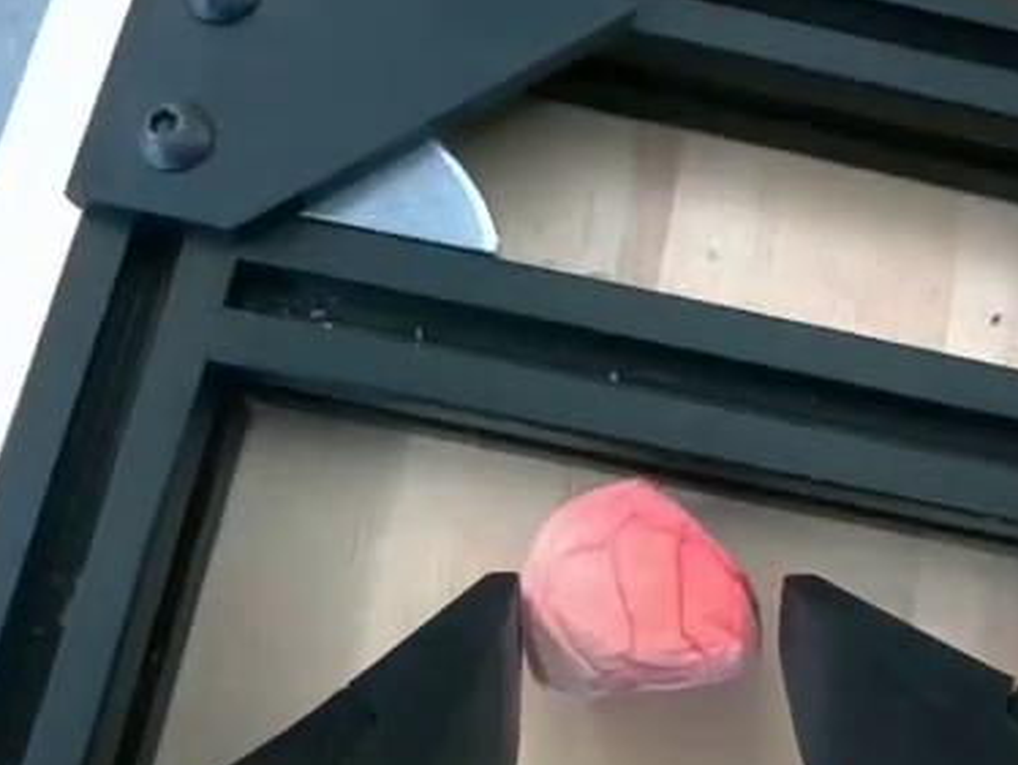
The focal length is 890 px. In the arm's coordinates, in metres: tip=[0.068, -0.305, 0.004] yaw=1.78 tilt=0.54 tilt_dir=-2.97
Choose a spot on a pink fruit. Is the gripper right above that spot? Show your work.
Pink fruit: at (638, 597)
Spot straight below the gripper: (676, 616)
Offset right in the picture ≈ -0.006 m
Offset up in the picture ≈ 0.002 m
Picture right, in the arm's axes = (cos(yaw), sin(yaw)) = (cos(1.78), sin(1.78)) = (-0.208, 0.978)
Picture up, in the arm's axes = (-sin(yaw), cos(yaw)) = (-0.978, -0.208)
Move = offset right × picture right + offset up × picture up = -0.006 × (-0.208, 0.978) + 0.002 × (-0.978, -0.208) = (-0.001, -0.006) m
Goal = tip + move = (0.068, -0.305) + (-0.001, -0.006) = (0.067, -0.311) m
Length of the move = √((-0.001)² + (-0.006)²) = 0.006 m
Lined up (within 0.02 m)? 0.006 < 0.02, so yes
